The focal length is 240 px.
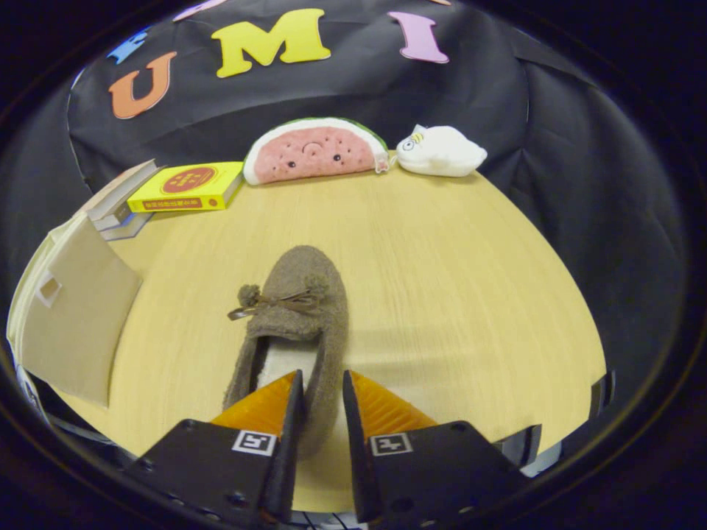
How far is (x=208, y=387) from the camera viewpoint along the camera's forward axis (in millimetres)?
158

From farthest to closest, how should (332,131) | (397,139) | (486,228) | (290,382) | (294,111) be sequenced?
1. (397,139)
2. (294,111)
3. (332,131)
4. (486,228)
5. (290,382)

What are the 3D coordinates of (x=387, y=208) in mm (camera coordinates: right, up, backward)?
(57, 106, -379)

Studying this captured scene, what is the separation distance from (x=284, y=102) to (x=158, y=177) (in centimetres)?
44.3

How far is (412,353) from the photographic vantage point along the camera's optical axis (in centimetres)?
19.5

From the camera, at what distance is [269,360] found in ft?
0.591

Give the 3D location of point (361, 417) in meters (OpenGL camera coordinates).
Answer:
(0.005, -0.077, -0.085)

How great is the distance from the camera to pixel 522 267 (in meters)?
0.276

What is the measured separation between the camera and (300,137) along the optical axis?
0.385 meters

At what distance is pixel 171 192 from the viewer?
356 mm

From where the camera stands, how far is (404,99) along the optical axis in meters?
0.559

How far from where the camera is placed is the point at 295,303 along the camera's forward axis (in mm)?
181

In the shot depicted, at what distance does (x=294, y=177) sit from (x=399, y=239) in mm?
277

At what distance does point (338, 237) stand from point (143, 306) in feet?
0.990

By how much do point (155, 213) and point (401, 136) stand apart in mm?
767

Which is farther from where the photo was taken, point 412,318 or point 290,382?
point 412,318

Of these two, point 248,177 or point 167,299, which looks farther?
point 248,177

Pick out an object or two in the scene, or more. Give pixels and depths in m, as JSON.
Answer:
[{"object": "yellow book", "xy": [188, 188], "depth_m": 0.372}, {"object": "table", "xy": [446, 294], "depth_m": 0.246}]
